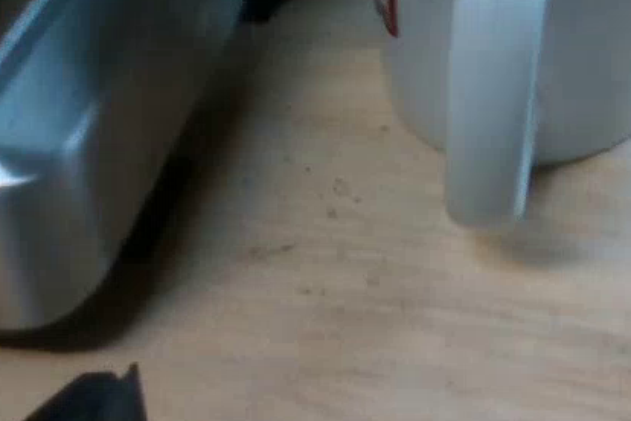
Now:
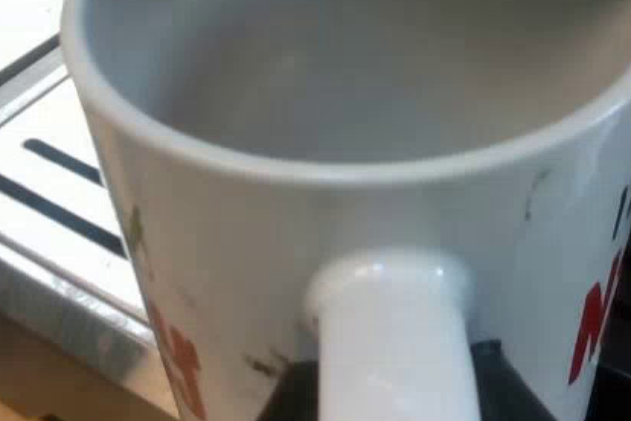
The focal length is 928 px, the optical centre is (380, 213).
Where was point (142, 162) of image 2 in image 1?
out of view
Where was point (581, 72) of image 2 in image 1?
out of view
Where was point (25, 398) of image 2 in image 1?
out of view
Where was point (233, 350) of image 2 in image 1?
moved
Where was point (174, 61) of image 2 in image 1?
out of view
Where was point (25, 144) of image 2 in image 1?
out of view
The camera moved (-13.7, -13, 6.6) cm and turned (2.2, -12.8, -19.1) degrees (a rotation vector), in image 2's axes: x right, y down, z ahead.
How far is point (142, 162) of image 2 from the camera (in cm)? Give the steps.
In image 1: out of view, so can't triangulate
Estimated depth ≈ 10.8 cm
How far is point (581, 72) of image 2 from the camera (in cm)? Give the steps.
In image 1: out of view, so can't triangulate
Estimated depth ≈ 14.9 cm
